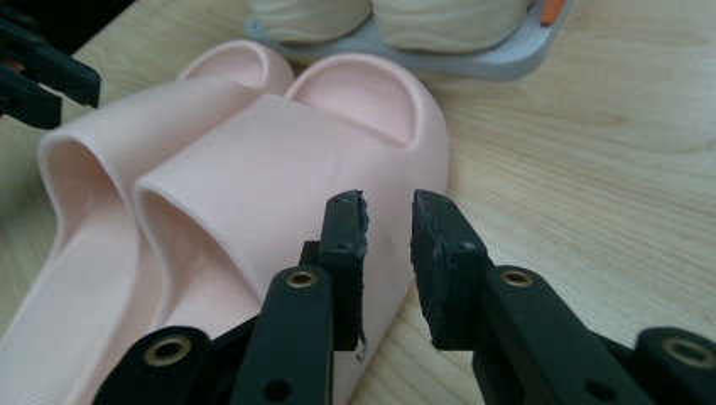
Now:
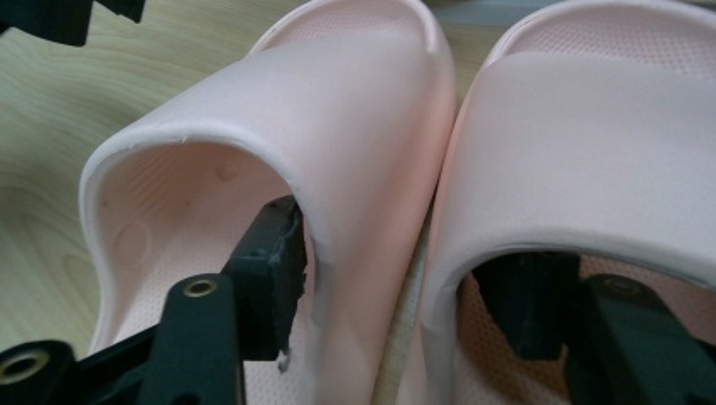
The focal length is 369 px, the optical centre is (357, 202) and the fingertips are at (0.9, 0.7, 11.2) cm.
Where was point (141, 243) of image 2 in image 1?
[84, 198]
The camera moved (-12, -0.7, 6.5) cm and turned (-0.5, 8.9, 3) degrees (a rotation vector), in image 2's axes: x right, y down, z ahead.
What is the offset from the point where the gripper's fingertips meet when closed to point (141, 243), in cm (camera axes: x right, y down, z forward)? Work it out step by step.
Same point in image 1: (84, 198)
Lens distortion: small
Without the rotation = (84, 198) rotated by (0.5, -8.9, -3) degrees = (-17, 212)
Shift in x = -17 - 141 = -158 px
Pixels from centre = -17 - 357 = -374 px
Depth = (focal length * move right - pixels from centre * move ahead) / shift = (369 * (-12) - (-374) * 6.5) / (-158) = (-4428 - (-2431)) / (-158) = -1997 / (-158) = 12.6 cm
Right of the camera = (x - centre x) * depth / focal length = (141 - 357) * 12.6 / 369 = -7.4 cm
Down from the camera = (y - centre y) * depth / focal length = (243 - 202) * 12.6 / 369 = 1.4 cm
Offset = (right, down, depth) - fingertips = (-7.4, 1.4, 12.6) - (0.9, 0.7, 11.2) = (-8.3, 0.7, 1.4) cm
Would the fingertips close on that exact spot? no
